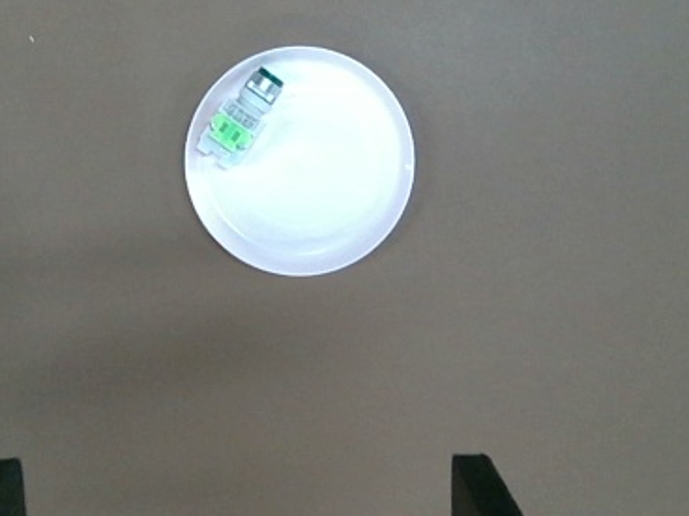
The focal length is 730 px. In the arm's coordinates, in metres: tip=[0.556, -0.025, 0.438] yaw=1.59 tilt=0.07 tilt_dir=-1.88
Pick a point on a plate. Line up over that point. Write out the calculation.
Plate: at (317, 193)
Where the gripper would land: (302, 228)
Error right in the picture ≈ 0.013 m
Error up in the picture ≈ 0.029 m
Picture right, in the arm's axes = (cos(yaw), sin(yaw)) = (cos(1.59), sin(1.59)) = (-0.019, 1.000)
Picture up, in the arm's axes = (-sin(yaw), cos(yaw)) = (-1.000, -0.019)
Move = error right × picture right + error up × picture up = 0.013 × (-0.019, 1.000) + 0.029 × (-1.000, -0.019) = (-0.029, 0.012) m
Goal = tip + move = (0.556, -0.025) + (-0.029, 0.012) = (0.527, -0.013) m
Length of the move = √((-0.029)² + 0.012²) = 0.031 m
Lined up before moving (within 0.02 m)? 0.031 ≥ 0.02, so no
